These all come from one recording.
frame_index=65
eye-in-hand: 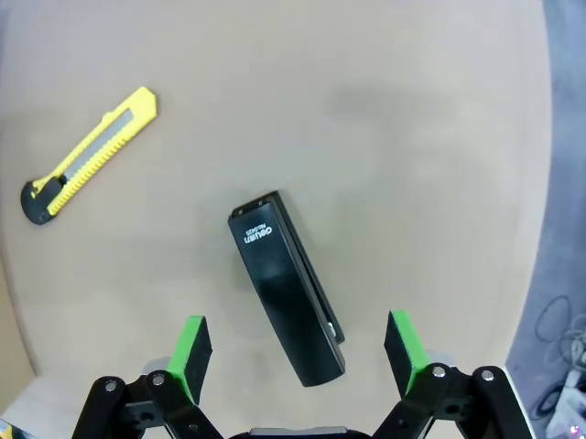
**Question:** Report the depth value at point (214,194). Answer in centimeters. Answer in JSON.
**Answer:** {"result_cm": 21.1}

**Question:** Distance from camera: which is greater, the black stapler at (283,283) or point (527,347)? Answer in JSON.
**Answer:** {"result": "point (527,347)"}

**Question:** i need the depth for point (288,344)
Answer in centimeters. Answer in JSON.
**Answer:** {"result_cm": 18.7}

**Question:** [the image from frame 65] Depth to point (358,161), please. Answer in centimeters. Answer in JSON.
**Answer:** {"result_cm": 20.6}

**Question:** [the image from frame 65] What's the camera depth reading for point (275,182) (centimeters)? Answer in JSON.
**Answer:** {"result_cm": 20.9}

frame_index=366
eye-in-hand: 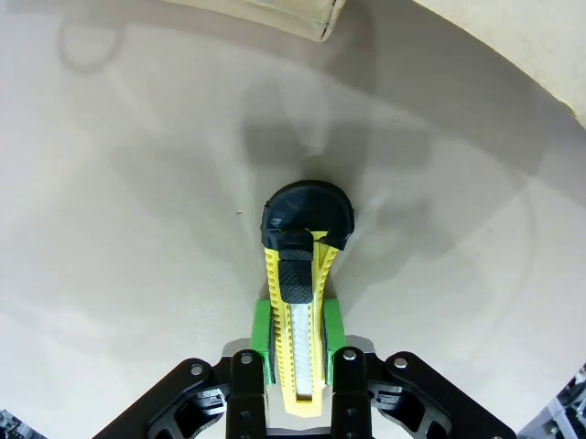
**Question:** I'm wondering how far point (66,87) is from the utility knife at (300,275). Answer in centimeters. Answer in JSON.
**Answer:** {"result_cm": 14.1}

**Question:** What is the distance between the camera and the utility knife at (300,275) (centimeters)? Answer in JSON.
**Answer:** {"result_cm": 13.7}

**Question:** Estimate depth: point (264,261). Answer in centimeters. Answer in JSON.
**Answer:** {"result_cm": 15.1}

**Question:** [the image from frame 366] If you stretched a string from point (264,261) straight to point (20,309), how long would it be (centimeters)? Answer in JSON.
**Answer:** {"result_cm": 19.5}

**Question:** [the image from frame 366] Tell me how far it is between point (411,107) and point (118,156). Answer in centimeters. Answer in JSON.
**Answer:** {"result_cm": 12.8}

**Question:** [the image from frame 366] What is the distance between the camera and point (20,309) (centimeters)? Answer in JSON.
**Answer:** {"result_cm": 17.9}

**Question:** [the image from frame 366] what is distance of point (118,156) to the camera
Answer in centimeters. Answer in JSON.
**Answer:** {"result_cm": 13.4}

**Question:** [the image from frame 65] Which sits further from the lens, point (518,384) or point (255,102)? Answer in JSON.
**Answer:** {"result": "point (518,384)"}

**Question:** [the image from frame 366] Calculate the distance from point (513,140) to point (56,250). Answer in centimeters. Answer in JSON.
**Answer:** {"result_cm": 24.3}

